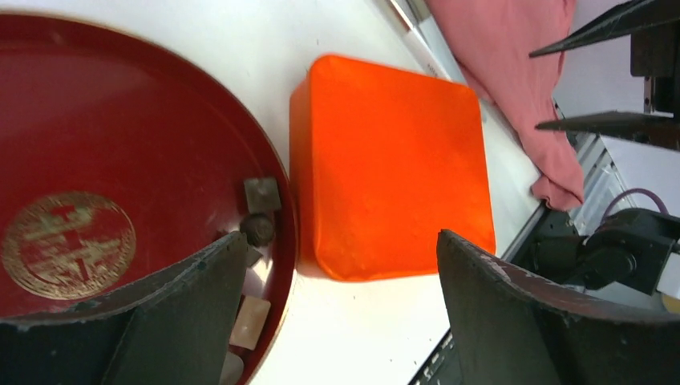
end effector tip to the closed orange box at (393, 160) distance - 16.1 cm
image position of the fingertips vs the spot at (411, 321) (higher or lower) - higher
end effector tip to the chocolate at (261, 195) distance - 14.5 cm
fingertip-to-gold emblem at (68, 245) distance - 19.7 cm
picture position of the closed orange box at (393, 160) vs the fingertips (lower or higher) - higher
